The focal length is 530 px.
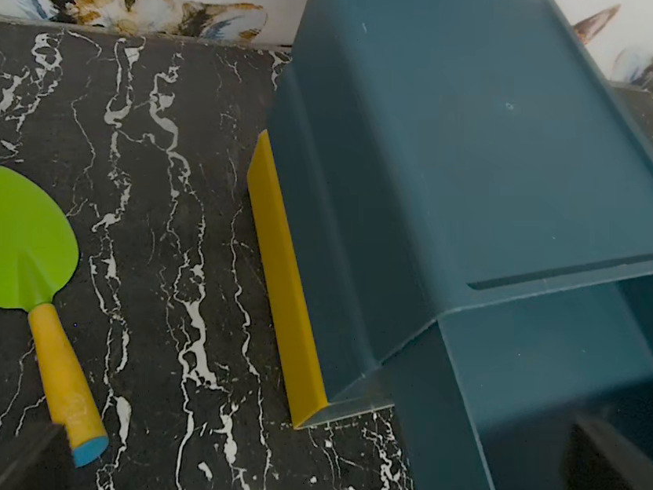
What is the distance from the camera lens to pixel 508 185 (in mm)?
264

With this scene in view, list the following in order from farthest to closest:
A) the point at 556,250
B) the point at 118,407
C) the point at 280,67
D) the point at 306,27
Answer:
the point at 280,67
the point at 118,407
the point at 306,27
the point at 556,250

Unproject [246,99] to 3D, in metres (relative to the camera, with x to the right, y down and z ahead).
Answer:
(-0.082, -0.140, 0.519)

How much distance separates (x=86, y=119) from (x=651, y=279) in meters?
0.441

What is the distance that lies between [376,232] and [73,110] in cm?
32.6

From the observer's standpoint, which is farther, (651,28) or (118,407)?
(651,28)

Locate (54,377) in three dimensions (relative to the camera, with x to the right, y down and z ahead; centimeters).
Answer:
(-16.8, 7.3, 34.1)

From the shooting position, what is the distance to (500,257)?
0.790 ft

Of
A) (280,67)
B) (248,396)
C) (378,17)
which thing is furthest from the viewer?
(280,67)

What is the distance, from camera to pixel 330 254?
316mm

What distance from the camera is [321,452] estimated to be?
404 millimetres

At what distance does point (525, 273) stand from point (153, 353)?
26.8 cm

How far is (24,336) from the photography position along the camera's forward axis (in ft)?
1.213

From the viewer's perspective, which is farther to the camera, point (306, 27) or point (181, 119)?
point (181, 119)

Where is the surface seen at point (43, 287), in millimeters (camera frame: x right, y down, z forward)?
(-201, 25, 382)

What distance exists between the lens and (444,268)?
23.0cm

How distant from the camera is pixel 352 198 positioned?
0.286 meters

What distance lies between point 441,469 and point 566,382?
114mm

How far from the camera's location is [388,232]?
0.257 m

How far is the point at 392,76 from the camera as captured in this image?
0.891 feet

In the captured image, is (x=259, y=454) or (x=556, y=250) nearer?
(x=556, y=250)

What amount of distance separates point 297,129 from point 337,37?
0.075m

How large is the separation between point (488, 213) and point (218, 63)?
37.3cm
